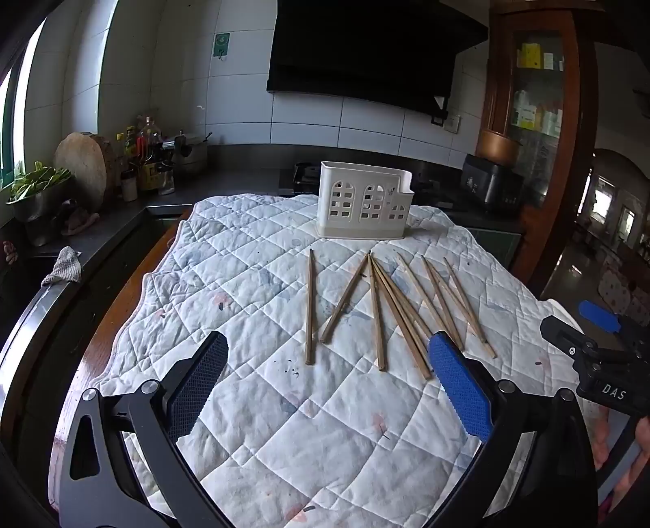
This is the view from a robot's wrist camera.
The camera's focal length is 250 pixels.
- What's the 3D distance the quilted cloth at pixel (284, 447) to the wooden chopsticks at pixel (378, 312)?
A. 20.9 cm B. 12.9 cm C. 8.0 cm D. 33.8 cm
- A
- Could you figure out which of the quilted cloth at pixel (284, 447) and the wooden chopsticks at pixel (378, 312) is farther away?
A. the wooden chopsticks B. the quilted cloth
- A
- Estimate how far from the lens the spot at pixel (137, 355) is.
A. 21.7 cm B. 11.9 cm
- A
- What is the range offset of the spot at pixel (310, 217) behind the spot at pixel (156, 294)?
A. 63.3 cm B. 6.0 cm C. 28.9 cm D. 13.2 cm
- C
- Checking: how far is the spot at pixel (469, 312) from my camera right now?
A. 49.1 cm B. 34.1 cm
- B
- Please determine how far apart the spot at pixel (156, 294) and the spot at pixel (375, 390) are.
A. 54.7 cm B. 93.4 cm C. 32.0 cm
- C
